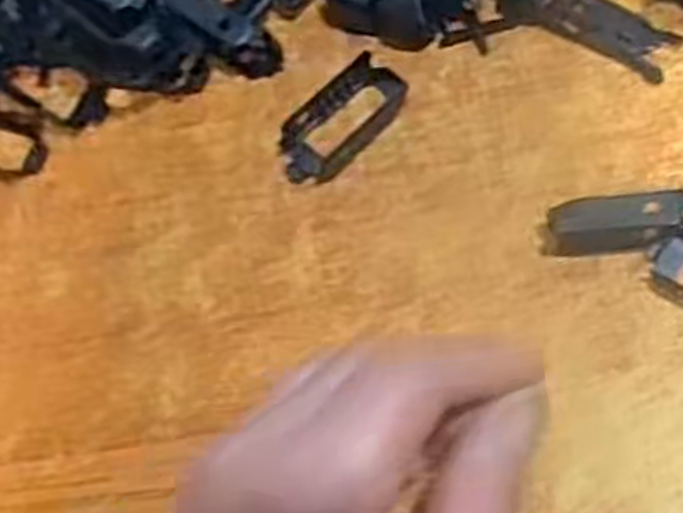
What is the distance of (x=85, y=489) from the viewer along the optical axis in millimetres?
357

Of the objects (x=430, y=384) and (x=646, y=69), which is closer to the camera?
(x=430, y=384)

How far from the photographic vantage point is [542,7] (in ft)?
1.21

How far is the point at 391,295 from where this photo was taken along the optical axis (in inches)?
13.88

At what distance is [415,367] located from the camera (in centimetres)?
24.8

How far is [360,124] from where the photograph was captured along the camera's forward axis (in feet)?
1.24

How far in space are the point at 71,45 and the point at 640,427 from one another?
0.780ft

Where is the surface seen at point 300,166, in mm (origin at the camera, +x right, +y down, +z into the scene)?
(-11, -31, 378)

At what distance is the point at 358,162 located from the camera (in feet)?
1.23

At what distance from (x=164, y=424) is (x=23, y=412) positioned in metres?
0.05

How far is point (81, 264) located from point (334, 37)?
0.12m

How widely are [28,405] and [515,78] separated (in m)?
0.20

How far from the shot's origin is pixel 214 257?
0.37 meters

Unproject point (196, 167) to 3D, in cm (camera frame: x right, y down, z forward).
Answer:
(-4.6, -3.0, 39.0)

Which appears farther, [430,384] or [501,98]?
[501,98]

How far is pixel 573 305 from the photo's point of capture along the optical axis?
335mm

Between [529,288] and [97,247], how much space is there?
150mm

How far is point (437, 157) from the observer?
36.8 cm

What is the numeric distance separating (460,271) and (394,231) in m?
0.03

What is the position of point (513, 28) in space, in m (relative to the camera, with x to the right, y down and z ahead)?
(0.065, -0.085, 0.378)
